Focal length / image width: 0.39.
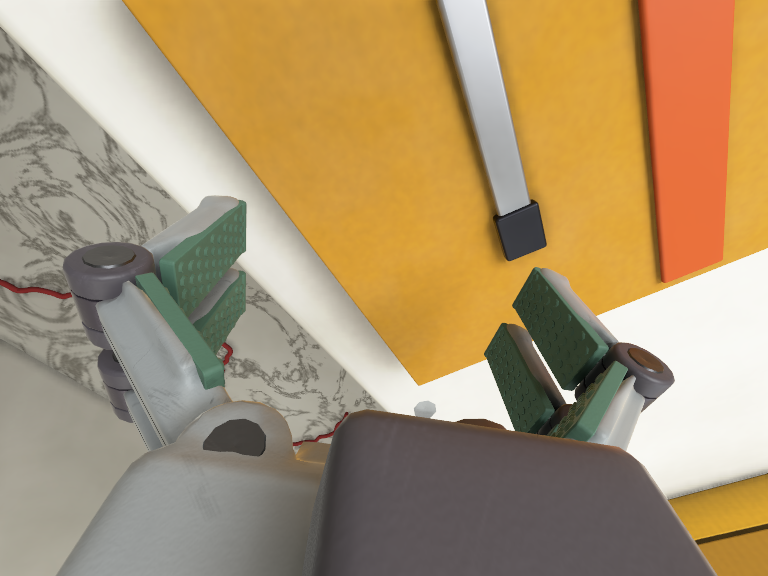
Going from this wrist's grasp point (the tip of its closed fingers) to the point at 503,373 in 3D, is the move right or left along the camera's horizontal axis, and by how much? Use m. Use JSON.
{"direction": "right", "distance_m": 0.051}

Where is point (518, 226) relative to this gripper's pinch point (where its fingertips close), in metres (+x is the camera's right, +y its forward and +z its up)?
(0.075, 0.043, 0.034)

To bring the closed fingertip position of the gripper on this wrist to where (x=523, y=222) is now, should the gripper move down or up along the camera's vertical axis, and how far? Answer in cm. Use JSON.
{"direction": "up", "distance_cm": 3.6}

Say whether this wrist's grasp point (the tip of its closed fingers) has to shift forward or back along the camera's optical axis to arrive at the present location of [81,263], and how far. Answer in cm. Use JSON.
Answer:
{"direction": "back", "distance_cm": 6.8}

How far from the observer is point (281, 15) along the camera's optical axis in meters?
0.132

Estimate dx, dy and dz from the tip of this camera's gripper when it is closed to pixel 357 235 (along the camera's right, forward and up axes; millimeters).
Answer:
(-15, 50, 31)

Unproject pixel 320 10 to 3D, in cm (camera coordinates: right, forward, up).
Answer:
(-2.6, 13.1, 11.3)

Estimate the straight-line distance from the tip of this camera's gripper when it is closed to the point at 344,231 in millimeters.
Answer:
63

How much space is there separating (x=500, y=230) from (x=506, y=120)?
0.181 ft

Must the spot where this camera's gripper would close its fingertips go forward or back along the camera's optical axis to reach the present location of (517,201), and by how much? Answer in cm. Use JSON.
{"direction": "forward", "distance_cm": 3.7}

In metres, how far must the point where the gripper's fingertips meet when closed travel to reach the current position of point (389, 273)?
0.066

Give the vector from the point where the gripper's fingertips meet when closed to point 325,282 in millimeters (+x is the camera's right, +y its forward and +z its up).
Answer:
(-45, 114, 5)

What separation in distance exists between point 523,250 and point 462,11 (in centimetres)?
11.7

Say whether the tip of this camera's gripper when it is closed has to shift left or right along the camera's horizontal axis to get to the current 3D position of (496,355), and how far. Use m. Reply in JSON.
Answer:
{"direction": "right", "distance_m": 0.051}

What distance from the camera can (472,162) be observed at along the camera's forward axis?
167 millimetres

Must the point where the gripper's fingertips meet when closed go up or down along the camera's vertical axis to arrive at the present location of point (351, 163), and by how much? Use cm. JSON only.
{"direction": "up", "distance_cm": 6.4}

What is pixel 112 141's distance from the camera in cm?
83.4

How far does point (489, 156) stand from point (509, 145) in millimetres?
10

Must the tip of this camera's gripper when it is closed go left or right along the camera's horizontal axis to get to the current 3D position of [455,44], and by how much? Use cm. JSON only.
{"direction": "right", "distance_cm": 3.0}

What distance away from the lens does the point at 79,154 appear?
847mm
